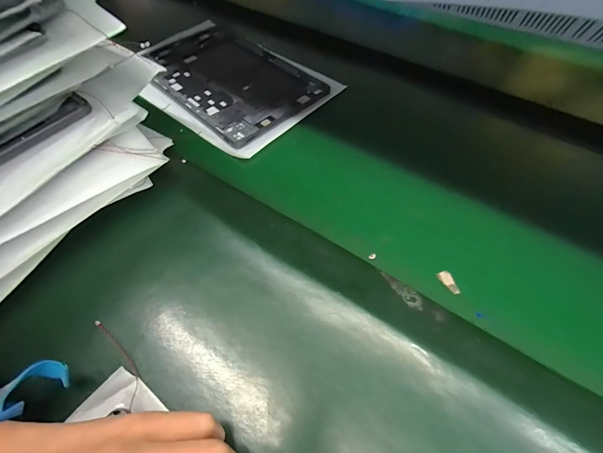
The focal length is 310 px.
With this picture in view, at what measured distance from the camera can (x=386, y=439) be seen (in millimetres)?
213

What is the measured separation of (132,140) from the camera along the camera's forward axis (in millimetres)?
292

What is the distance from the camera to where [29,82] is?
0.224 m

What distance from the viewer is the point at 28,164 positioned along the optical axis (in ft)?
0.816

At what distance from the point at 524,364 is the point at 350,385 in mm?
129

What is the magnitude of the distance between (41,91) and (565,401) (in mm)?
442

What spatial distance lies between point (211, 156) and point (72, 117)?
12.9 cm

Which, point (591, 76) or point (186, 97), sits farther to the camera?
point (591, 76)

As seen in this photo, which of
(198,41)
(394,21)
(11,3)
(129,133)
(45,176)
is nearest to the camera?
(11,3)

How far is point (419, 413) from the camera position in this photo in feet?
0.711

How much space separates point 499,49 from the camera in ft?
3.179

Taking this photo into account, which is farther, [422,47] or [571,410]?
[422,47]

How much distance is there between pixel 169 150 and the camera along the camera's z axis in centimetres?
34.1

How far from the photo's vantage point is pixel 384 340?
24.1cm

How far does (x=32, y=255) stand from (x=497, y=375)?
1.215 ft

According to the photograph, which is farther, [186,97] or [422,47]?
[422,47]

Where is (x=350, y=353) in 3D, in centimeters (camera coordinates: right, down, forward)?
(3.7, 9.7, 23.9)

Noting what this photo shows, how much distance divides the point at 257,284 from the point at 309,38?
1.351 ft

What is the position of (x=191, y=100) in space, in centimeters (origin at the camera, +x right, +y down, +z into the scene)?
(-14.7, -16.9, 41.9)

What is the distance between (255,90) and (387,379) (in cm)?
38.4

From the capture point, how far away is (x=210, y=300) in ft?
0.867

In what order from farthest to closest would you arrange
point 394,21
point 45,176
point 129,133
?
point 394,21 → point 129,133 → point 45,176

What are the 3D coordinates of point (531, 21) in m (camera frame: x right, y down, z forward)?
(0.236, -0.210, 0.322)
